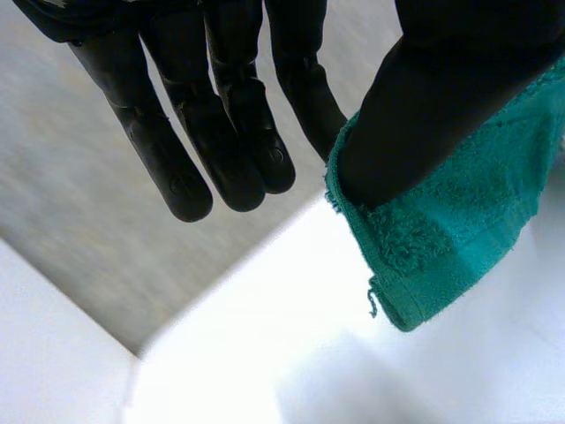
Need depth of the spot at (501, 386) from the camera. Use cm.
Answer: 22.9 centimetres
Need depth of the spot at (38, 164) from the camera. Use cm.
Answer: 57.5 centimetres
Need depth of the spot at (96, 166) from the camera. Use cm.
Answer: 60.1 centimetres
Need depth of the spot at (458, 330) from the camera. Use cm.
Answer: 27.6 centimetres
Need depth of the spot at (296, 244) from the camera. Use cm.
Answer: 60.3 centimetres
